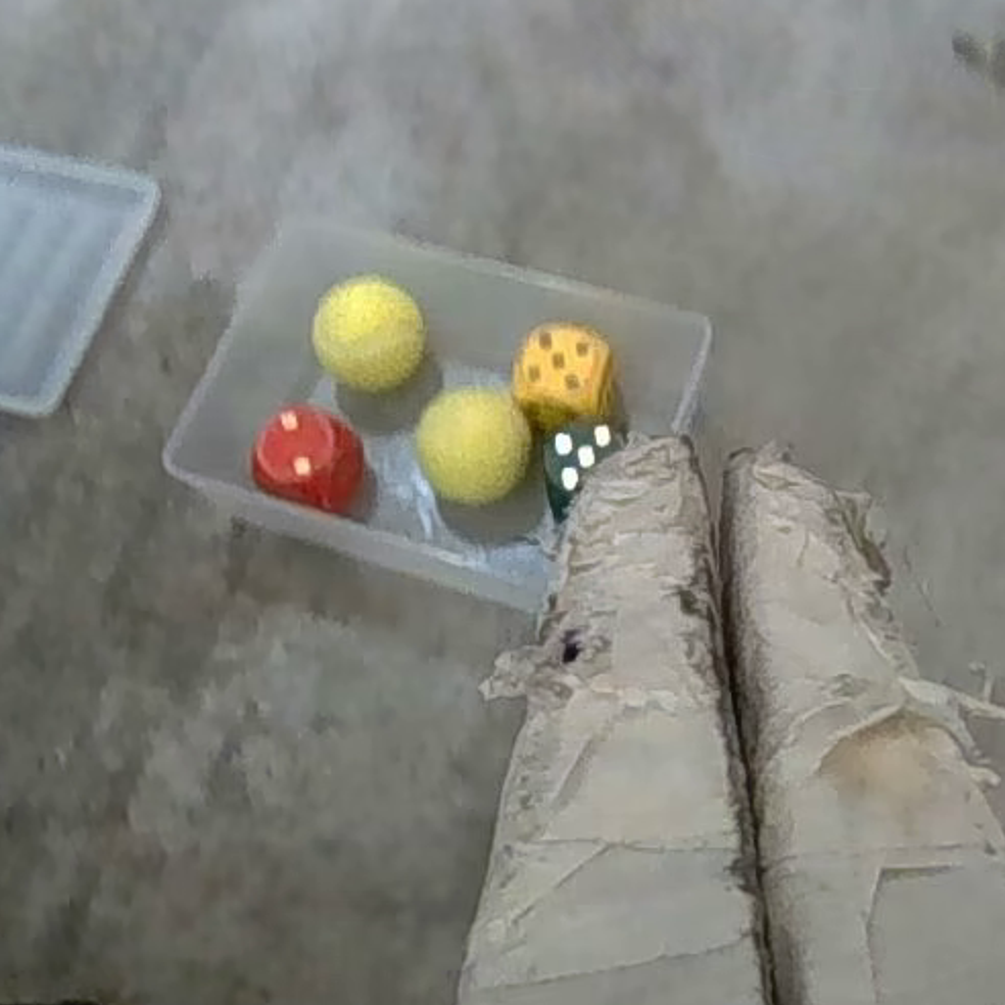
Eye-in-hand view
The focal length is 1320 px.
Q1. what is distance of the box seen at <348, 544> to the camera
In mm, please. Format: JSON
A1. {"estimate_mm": 767}

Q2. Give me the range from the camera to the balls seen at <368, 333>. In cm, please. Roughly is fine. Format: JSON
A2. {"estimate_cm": 77}

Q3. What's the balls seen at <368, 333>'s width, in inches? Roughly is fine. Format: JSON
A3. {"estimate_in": 3}

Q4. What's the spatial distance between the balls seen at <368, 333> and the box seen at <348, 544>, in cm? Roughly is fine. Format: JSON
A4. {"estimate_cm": 12}

